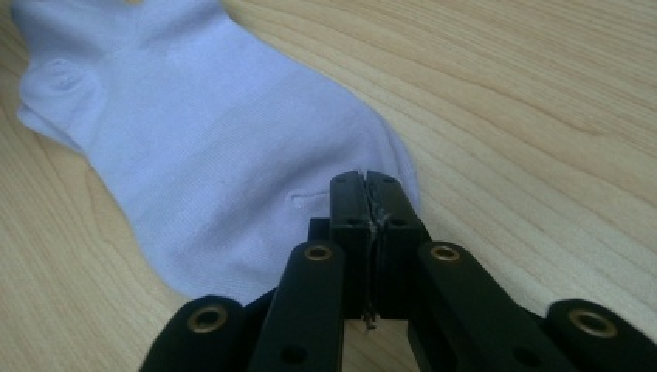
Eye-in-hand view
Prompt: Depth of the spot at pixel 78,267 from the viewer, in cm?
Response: 12.1

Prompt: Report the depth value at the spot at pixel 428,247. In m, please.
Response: 0.073

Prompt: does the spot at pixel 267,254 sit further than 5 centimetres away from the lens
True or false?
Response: true

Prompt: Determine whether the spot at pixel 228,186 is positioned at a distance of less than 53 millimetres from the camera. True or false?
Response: false

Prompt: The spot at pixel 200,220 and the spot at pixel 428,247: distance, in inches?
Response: 2.5

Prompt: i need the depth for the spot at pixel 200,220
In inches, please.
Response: 3.8

